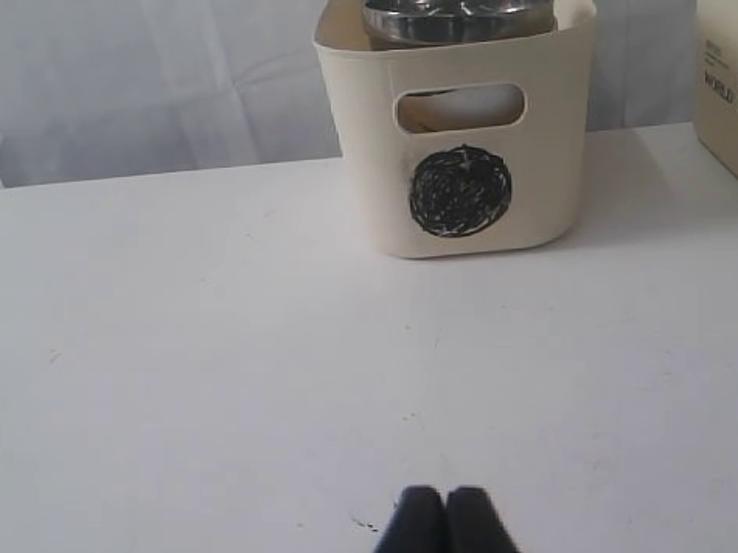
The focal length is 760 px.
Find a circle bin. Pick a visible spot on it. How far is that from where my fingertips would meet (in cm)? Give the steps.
Where the fingertips would meet: at (444, 542), depth ~ 12.0 cm
Circle bin: at (476, 185), depth ~ 48.7 cm
Ahead = object depth - fingertip depth = 48.7 - 12.0 = 36.7 cm
Right of the fingertips ~ 2.5 cm
Down from the fingertips ~ -12.9 cm
Straight-line distance = sqrt(ahead**2 + right**2 + down**2) = sqrt(36.7**2 + 2.5**2 + (-12.9)**2) = 39.0 cm
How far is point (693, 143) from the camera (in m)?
0.658
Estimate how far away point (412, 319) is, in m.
0.469
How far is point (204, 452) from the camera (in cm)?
38.4
